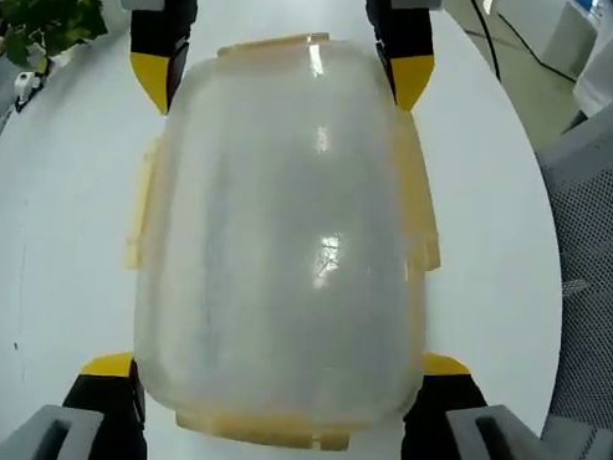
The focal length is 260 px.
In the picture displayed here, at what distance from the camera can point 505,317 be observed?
13.0 cm

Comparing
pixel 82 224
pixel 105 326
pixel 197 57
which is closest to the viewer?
pixel 105 326

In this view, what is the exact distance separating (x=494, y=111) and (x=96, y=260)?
1.216 ft

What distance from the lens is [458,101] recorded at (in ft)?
0.571

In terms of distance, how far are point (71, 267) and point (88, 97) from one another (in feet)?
0.858

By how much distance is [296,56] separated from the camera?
0.117m

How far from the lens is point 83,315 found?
16.2cm

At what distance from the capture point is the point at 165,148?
0.359ft

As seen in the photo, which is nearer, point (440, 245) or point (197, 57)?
point (440, 245)

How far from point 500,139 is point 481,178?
4.9cm

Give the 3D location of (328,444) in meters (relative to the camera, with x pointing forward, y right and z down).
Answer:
(0.070, 0.010, 0.075)

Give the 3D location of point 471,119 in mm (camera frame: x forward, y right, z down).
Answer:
(168, 135, -88)

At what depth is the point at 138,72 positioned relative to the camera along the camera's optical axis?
3.61 inches

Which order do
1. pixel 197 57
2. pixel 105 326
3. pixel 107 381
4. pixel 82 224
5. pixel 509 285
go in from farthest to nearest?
pixel 197 57 → pixel 82 224 → pixel 105 326 → pixel 509 285 → pixel 107 381

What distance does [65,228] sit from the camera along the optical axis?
0.190 meters

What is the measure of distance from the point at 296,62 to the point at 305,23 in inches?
6.76

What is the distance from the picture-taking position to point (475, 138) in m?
0.164

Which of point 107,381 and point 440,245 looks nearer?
point 107,381

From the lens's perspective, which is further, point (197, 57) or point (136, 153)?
point (197, 57)

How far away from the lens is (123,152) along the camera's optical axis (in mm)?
201

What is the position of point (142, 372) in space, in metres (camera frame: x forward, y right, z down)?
(0.078, -0.064, 0.057)

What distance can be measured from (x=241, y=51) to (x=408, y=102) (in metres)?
0.096
